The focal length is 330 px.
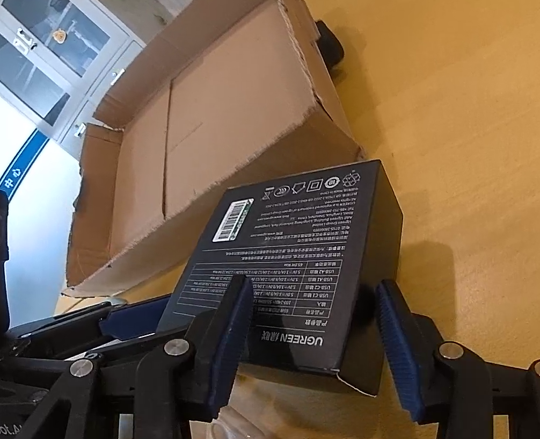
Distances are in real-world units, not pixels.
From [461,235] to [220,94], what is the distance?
0.344 m

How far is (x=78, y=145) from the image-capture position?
1.542 metres

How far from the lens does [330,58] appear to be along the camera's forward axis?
33.5cm

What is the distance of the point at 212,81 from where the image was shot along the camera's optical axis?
436 mm

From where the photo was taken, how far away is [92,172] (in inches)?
21.27

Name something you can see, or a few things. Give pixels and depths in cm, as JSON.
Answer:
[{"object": "cardboard box", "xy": [211, 137], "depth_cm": 38.9}]

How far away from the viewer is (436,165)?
7.79 inches

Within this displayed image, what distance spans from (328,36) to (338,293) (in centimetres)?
32.2

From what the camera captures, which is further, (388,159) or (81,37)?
(81,37)

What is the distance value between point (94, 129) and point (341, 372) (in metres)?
0.648

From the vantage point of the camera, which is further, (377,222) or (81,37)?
(81,37)

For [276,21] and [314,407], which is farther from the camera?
[276,21]

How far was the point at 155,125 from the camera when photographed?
51.7cm

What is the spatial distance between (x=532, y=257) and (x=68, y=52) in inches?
65.56

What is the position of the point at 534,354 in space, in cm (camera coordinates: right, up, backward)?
(11.8, -6.6, -10.6)

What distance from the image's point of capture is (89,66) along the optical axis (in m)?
1.209

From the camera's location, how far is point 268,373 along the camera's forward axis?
11.3 cm

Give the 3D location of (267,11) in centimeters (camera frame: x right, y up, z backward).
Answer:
(-1.2, 29.5, -40.7)
